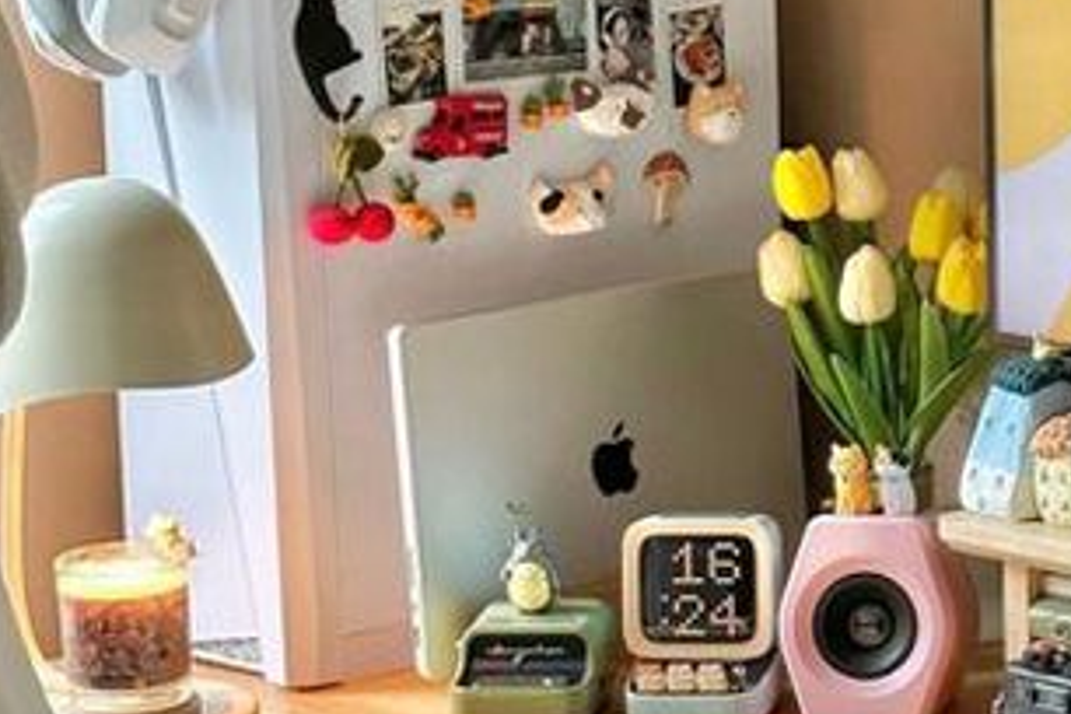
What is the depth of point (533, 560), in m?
2.504
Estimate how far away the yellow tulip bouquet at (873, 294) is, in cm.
255.5
